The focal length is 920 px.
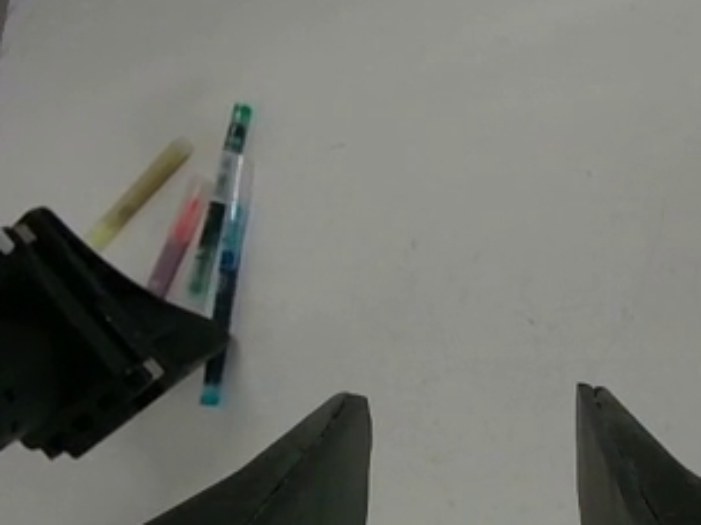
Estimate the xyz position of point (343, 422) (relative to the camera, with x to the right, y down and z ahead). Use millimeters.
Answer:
(-1, 22, 127)

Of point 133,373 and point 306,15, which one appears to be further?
point 306,15

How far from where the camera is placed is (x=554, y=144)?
394 millimetres

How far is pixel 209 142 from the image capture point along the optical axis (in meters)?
0.569

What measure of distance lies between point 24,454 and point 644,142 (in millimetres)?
459

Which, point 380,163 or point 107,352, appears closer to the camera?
point 107,352

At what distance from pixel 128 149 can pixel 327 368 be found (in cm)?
25.0

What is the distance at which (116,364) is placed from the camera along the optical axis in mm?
414

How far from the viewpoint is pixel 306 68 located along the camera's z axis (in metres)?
0.523

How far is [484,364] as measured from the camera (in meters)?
0.393

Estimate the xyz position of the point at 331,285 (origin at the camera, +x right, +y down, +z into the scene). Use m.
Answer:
(-0.008, 0.012, 0.469)

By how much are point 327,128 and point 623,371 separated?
0.223 m

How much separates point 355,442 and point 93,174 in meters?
0.555

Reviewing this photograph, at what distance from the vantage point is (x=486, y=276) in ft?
1.323

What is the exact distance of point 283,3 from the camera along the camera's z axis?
55.1 cm

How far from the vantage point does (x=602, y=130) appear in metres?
0.378
